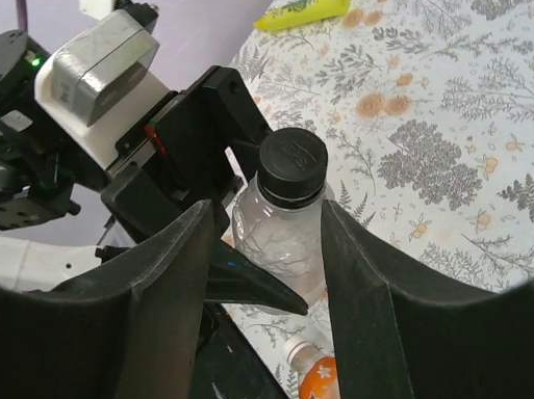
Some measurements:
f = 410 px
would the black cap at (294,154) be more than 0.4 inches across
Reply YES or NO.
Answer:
YES
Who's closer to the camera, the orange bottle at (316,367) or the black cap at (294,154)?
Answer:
That would be the black cap.
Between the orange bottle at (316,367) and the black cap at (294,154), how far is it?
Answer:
About 27.7 centimeters, straight-line.
